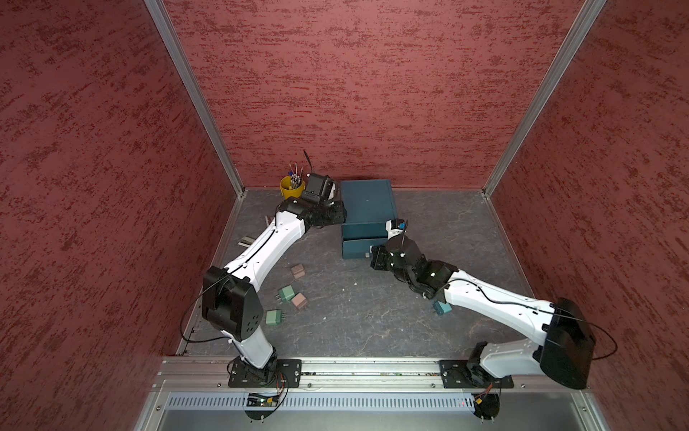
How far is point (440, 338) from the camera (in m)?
0.822
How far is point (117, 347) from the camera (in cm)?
62.2
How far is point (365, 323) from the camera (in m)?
0.851
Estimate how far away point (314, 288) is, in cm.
92.3
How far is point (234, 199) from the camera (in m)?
1.255
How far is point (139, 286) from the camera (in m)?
0.685
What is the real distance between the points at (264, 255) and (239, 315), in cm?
11.1
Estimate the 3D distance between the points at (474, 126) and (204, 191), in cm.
106.8
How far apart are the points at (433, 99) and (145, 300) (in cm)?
109.0
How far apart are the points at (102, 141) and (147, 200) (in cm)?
18.3
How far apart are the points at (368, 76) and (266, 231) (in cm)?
63.4
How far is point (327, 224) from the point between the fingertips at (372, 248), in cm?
16.2
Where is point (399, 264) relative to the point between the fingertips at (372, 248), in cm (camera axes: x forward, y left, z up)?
-20.0, -4.7, -0.9
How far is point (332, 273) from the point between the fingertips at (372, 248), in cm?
24.0
